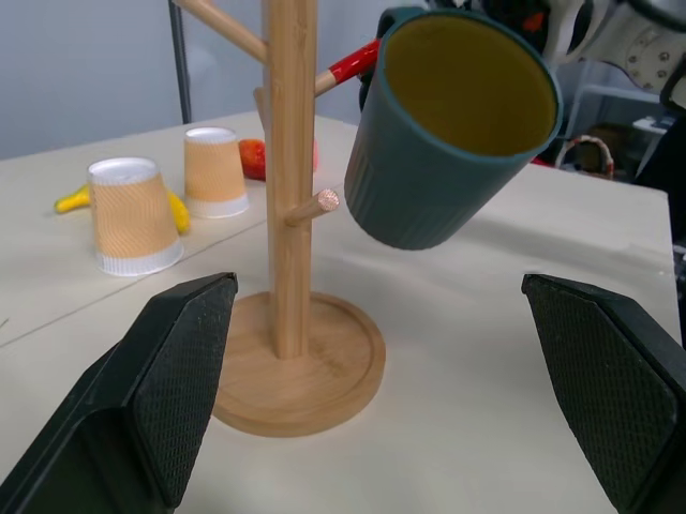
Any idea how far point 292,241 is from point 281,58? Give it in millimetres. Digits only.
90
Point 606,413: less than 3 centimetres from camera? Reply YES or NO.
NO.
